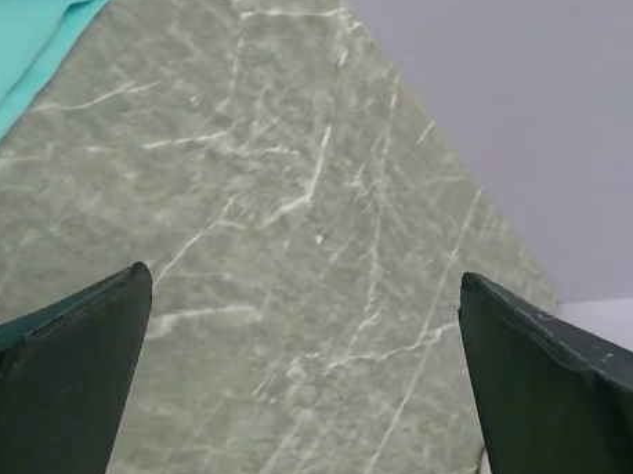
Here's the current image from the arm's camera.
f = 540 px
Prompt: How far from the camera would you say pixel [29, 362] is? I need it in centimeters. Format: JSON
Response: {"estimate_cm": 9}

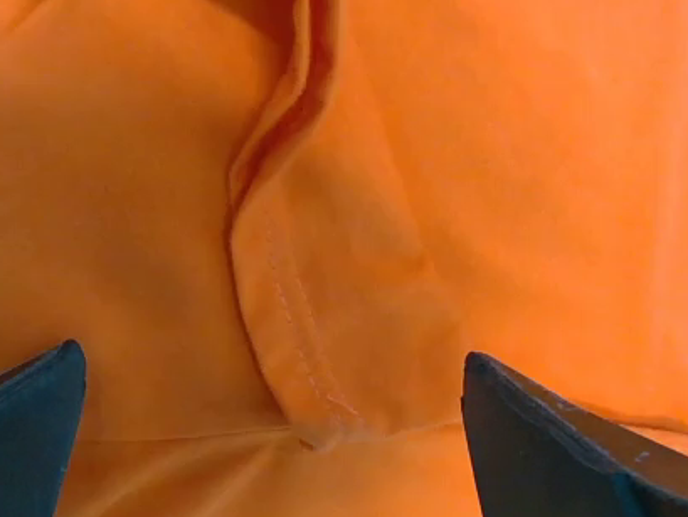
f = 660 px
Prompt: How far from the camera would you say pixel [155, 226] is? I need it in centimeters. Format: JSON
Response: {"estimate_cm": 16}

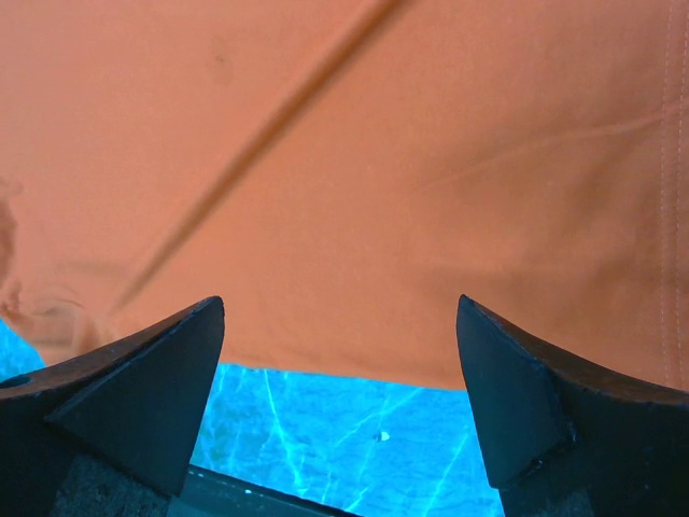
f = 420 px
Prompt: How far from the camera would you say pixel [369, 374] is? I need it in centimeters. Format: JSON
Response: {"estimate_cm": 28}

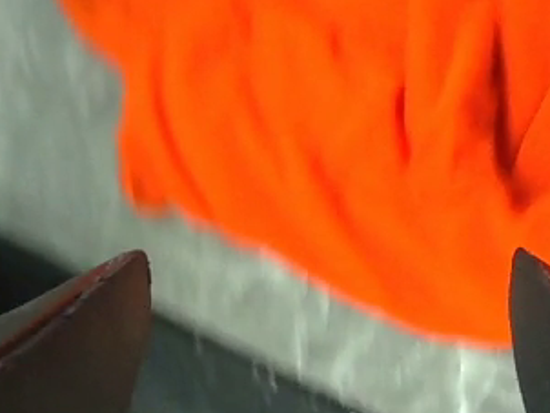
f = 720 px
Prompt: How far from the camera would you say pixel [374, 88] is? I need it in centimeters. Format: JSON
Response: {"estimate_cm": 31}

